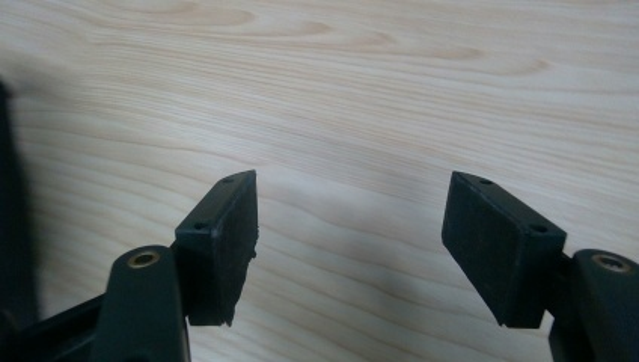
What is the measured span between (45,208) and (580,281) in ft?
0.661

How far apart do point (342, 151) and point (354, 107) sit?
26 millimetres

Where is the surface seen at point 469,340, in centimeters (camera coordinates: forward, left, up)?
(11.7, -5.4, -5.7)

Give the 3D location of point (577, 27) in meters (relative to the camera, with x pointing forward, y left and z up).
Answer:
(0.177, -0.141, 0.083)

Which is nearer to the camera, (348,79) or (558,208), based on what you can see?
(558,208)

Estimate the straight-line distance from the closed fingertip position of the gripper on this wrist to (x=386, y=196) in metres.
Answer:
0.037

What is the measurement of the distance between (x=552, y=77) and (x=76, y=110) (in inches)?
9.94

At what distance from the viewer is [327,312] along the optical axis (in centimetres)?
12.5

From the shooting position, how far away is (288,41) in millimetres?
189

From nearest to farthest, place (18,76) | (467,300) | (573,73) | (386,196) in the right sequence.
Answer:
(467,300), (386,196), (573,73), (18,76)

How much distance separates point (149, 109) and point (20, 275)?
0.310ft

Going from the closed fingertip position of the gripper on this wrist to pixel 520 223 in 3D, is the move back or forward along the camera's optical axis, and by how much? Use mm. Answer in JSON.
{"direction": "back", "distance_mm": 43}

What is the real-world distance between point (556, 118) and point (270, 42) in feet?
0.504

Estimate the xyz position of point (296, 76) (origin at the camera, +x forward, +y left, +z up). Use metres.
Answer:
(0.177, 0.012, 0.057)

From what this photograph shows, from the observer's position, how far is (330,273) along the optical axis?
0.429ft

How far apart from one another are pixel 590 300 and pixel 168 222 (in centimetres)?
14.5

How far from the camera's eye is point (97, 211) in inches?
5.94

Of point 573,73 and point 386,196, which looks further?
point 573,73

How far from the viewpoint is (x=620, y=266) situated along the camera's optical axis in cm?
6.4

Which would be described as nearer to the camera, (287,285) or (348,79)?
(287,285)

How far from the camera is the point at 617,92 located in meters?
0.157

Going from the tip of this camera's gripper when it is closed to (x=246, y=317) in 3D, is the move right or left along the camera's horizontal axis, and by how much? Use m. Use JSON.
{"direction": "left", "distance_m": 0.037}

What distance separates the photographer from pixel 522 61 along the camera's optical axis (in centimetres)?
17.0

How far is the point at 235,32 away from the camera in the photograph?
0.643 ft

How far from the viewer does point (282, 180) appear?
151 millimetres

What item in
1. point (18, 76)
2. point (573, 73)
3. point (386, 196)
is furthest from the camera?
point (18, 76)

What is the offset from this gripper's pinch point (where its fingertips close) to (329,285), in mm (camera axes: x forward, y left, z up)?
(17, 5, -35)
